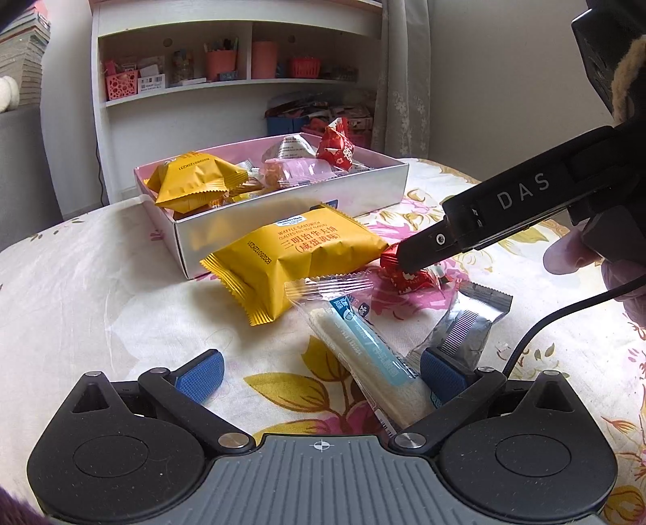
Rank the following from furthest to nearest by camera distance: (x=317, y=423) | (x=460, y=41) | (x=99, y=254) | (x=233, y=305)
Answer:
1. (x=460, y=41)
2. (x=99, y=254)
3. (x=233, y=305)
4. (x=317, y=423)

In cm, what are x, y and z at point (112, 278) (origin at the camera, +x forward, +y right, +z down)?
(19.6, -16.7, -0.1)

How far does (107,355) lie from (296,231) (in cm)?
14.1

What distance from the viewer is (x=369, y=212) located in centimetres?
29.9

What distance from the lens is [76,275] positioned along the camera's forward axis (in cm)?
19.3

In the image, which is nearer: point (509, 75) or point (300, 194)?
point (300, 194)

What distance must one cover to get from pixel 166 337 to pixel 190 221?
75 mm

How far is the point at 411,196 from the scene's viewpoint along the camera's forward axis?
351mm

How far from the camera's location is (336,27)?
0.652 m

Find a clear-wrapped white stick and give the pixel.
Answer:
(363,351)

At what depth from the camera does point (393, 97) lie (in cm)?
77.3

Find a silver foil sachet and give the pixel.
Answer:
(464,327)

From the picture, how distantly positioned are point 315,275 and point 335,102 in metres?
1.096

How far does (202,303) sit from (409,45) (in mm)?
964

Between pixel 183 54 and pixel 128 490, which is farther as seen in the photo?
pixel 183 54

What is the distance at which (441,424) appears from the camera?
65mm

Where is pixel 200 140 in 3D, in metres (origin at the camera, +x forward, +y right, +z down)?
(1.019, -0.479, -0.544)

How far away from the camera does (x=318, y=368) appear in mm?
152

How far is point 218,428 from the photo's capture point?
0.065 metres
